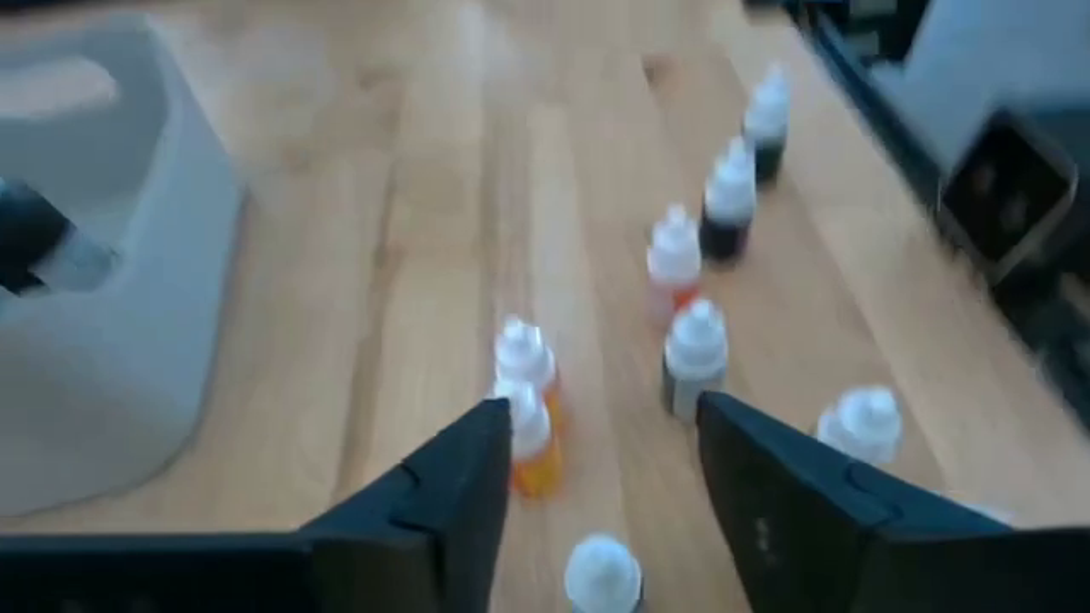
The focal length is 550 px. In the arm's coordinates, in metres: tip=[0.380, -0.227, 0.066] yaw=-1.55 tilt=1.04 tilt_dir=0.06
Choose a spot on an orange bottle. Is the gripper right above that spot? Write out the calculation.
Orange bottle: pixel (530, 438)
Where the gripper would land: (600, 532)
Offset right in the picture ≈ -0.019 m
Offset up in the picture ≈ 0.014 m
Picture right, in the arm's axes = (cos(yaw), sin(yaw)) = (cos(-1.55), sin(-1.55)) = (0.021, -1.000)
Picture up, in the arm's axes = (-sin(yaw), cos(yaw)) = (1.000, 0.021)
Move = offset right * picture right + offset up * picture up = -0.019 * (0.021, -1.000) + 0.014 * (1.000, 0.021) = (0.014, 0.019) m
New position = tip + move = (0.380, -0.227) + (0.014, 0.019) = (0.394, -0.208) m
Length of the move = sqrt(0.014^2 + 0.019^2) = 0.024 m
Lined up (within 0.02 m)? 0.024 >= 0.02, so no
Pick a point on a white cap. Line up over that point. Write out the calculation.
White cap: pixel (600, 571)
Where the gripper would land: (600, 532)
Offset right in the picture ≈ -0.001 m
Offset up in the picture ≈ -0.023 m
Picture right, in the arm's axes = (cos(yaw), sin(yaw)) = (cos(-1.55), sin(-1.55)) = (0.021, -1.000)
Picture up, in the arm's axes = (-sin(yaw), cos(yaw)) = (1.000, 0.021)
Move = offset right * picture right + offset up * picture up = -0.001 * (0.021, -1.000) + (-0.023) * (1.000, 0.021) = (-0.023, 0.001) m
New position = tip + move = (0.380, -0.227) + (-0.023, 0.001) = (0.357, -0.226) m
Length of the move = sqrt((-0.023)^2 + 0.001^2) = 0.023 m
Lined up before moving (within 0.02 m)? 0.023 >= 0.02, so no
